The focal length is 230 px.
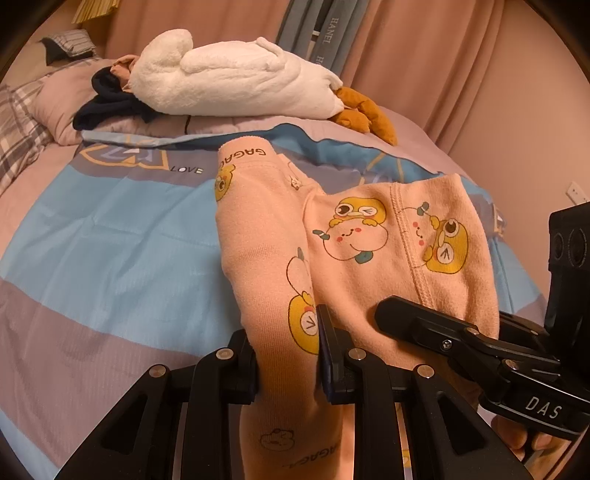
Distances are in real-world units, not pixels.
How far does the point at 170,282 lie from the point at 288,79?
1.455 ft

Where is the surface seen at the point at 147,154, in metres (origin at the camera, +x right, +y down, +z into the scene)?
(-0.290, -0.188, 0.349)

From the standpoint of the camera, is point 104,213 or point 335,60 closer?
point 104,213

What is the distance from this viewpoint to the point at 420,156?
60.4 cm

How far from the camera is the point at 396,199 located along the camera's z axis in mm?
132

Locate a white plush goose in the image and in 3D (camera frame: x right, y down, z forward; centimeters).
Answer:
[229,85], at (-12.2, -30.7, 32.8)

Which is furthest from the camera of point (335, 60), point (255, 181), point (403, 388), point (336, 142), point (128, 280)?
point (335, 60)

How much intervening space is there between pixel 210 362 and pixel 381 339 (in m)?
0.083

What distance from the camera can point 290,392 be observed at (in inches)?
2.86

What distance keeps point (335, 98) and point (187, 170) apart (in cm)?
42.2

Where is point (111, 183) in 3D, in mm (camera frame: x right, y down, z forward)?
(-301, -110, 270)

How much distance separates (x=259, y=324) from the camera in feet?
0.261

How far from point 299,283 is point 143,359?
163mm

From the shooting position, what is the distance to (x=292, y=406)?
7.2 cm

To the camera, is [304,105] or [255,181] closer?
[255,181]

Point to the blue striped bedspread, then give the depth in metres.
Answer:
(110, 236), 0.213 metres

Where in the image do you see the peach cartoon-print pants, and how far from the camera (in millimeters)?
[353, 243], 129 millimeters

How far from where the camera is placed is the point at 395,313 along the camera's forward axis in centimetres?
9.6

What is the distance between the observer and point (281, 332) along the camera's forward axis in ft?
0.258

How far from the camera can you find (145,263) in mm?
207
